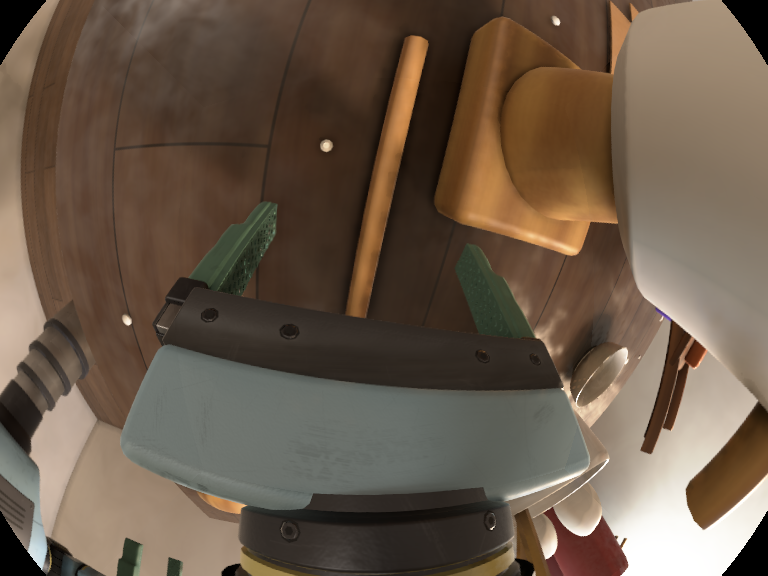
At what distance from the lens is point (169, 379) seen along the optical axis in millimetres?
39

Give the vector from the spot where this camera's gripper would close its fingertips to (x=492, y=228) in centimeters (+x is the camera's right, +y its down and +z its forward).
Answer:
(7.5, -0.8, 0.6)

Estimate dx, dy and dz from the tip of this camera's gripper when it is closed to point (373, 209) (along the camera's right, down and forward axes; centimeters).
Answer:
(0.0, -2.0, 1.4)

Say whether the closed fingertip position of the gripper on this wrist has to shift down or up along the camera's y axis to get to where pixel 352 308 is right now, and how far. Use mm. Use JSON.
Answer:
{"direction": "down", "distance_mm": 44}

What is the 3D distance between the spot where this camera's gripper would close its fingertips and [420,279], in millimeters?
74

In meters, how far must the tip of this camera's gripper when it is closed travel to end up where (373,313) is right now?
0.083

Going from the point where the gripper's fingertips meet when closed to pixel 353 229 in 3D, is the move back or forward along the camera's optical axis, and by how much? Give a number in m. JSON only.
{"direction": "forward", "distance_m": 0.033}

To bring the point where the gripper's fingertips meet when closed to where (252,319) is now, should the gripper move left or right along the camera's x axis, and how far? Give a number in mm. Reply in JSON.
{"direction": "left", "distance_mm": 25}

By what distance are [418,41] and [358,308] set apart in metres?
0.190

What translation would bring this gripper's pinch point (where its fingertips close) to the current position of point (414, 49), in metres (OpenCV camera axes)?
(0.026, -0.119, -0.031)

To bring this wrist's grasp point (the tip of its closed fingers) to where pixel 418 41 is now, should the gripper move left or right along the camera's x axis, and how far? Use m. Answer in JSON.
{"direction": "right", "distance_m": 0.028}

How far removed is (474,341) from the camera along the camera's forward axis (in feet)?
0.236

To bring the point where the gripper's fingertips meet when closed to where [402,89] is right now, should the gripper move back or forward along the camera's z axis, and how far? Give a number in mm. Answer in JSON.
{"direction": "back", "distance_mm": 18}

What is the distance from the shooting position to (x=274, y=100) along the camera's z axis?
13.2 cm

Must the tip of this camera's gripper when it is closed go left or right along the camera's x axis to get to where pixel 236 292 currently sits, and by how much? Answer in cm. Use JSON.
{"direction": "left", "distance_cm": 5.2}

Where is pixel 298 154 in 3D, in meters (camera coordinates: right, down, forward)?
(-0.055, -0.086, 0.152)

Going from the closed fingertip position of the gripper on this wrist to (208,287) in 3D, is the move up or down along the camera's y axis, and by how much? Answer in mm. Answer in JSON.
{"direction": "down", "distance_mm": 29}

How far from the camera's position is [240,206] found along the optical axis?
159 millimetres
